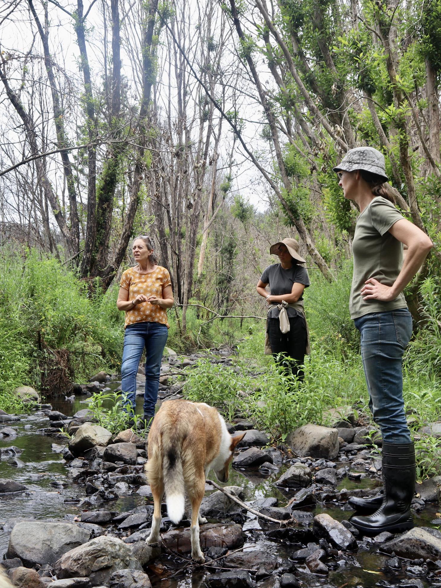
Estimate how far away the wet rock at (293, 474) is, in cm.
538.3
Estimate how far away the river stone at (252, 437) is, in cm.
680.9
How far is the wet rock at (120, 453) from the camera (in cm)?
616.8
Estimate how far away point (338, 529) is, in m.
3.947
